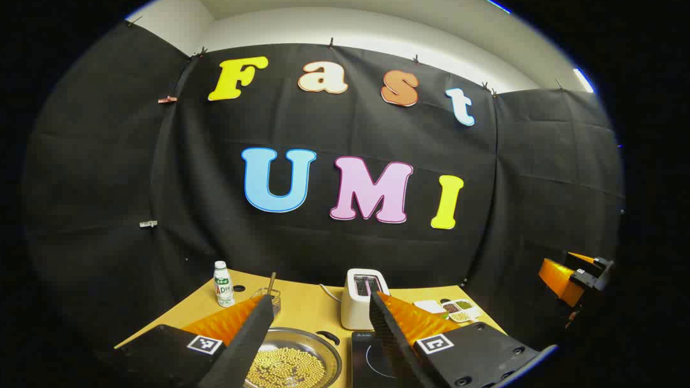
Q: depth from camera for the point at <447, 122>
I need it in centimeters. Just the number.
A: 96.5
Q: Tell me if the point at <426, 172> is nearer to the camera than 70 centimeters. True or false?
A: False.
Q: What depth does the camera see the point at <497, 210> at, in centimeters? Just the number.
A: 97.8
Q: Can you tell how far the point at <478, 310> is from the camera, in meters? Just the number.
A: 0.552
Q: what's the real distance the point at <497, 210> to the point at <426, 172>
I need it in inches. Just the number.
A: 22.5
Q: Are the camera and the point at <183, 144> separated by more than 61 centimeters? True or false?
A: True.
